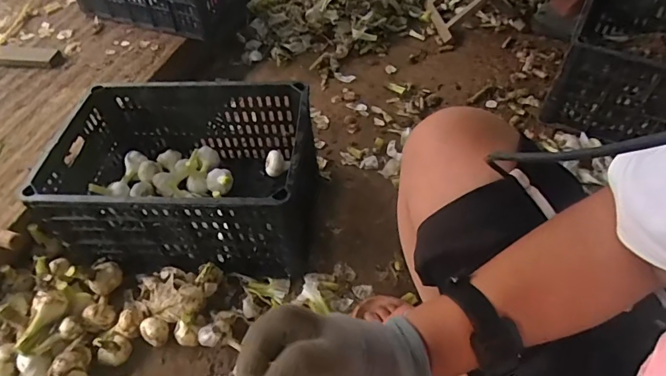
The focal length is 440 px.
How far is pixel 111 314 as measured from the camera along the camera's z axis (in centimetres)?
78.2

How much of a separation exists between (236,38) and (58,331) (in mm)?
933

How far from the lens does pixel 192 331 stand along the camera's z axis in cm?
74.5

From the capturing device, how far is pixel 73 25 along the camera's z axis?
129.0cm

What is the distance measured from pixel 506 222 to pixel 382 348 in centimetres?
17.8

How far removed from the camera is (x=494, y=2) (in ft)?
4.58

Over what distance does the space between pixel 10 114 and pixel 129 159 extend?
33.7 centimetres

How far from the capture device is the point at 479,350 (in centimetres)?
33.3

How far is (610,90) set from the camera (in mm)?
950

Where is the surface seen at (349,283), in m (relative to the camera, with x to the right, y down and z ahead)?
(0.032, 0.179, 0.827)

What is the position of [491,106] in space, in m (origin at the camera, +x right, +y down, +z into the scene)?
(0.411, -0.212, 1.143)

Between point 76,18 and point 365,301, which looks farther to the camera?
point 76,18

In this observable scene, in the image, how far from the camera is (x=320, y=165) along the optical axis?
1.02m

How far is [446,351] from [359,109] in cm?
87.4

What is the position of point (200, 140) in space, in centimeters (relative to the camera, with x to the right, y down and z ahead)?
(-28.9, -10.3, 96.1)

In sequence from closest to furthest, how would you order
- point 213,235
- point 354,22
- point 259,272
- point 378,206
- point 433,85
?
1. point 213,235
2. point 259,272
3. point 378,206
4. point 433,85
5. point 354,22

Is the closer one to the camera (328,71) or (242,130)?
(242,130)

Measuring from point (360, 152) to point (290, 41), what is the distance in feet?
1.60

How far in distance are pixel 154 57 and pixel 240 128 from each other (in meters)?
0.41

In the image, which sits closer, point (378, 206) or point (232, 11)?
point (378, 206)

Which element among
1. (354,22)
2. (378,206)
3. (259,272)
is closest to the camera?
(259,272)

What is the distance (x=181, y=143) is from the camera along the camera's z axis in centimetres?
97.9

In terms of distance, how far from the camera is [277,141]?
37.48 inches
